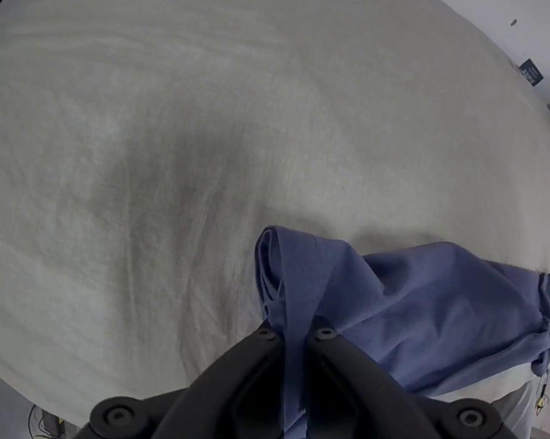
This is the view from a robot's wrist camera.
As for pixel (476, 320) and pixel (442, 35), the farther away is pixel (442, 35).
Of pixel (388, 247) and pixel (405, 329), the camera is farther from pixel (388, 247).
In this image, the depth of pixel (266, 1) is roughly 0.207 meters.
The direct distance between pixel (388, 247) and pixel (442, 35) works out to 0.528 meters.
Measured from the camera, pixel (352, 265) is 0.131 meters away.
